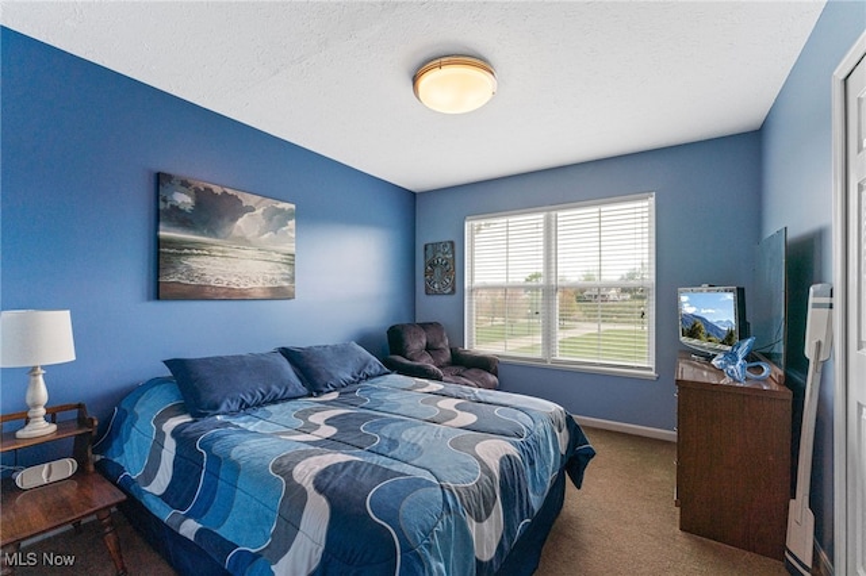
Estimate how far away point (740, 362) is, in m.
2.076
